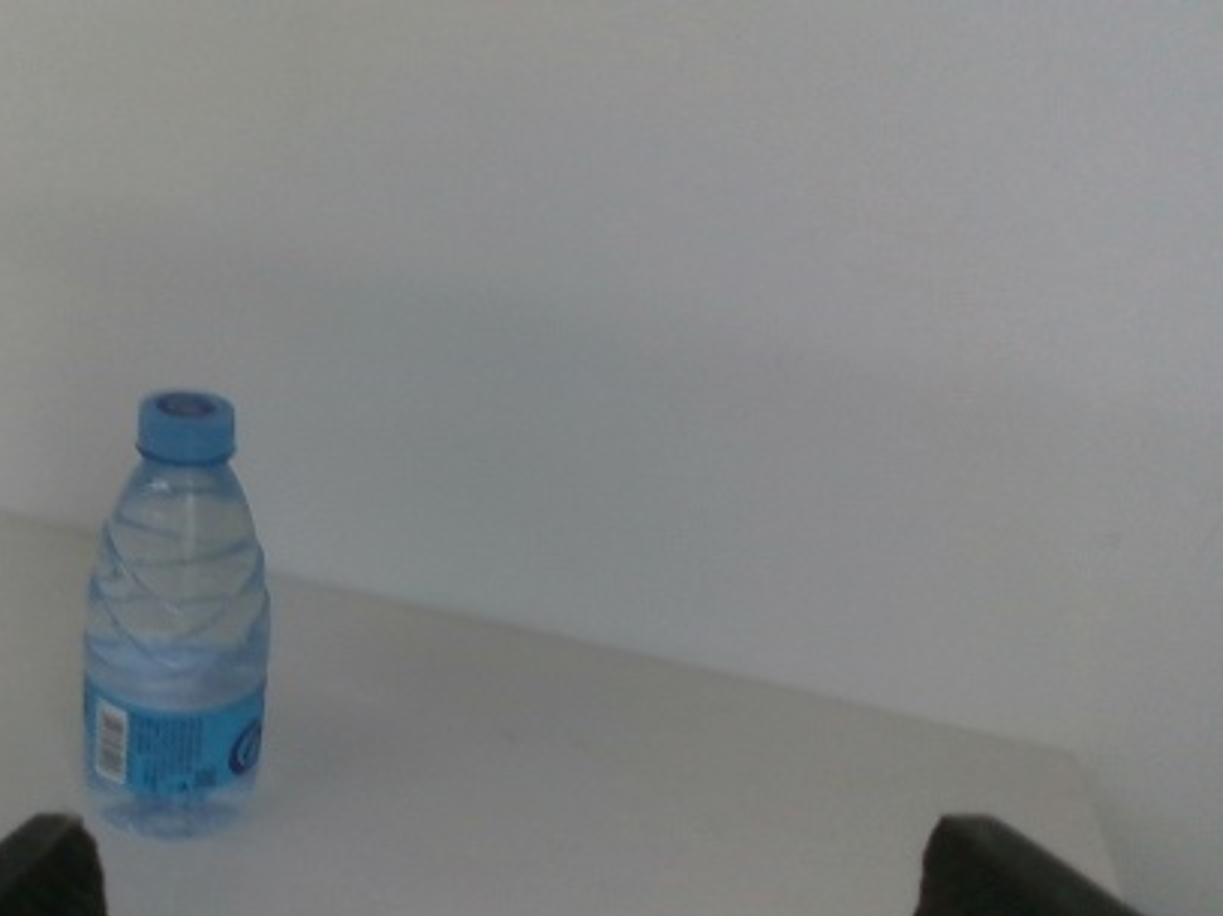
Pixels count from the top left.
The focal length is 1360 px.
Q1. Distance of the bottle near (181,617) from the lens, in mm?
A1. approx. 453 millimetres

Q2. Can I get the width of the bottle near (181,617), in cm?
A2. approx. 6.1 centimetres

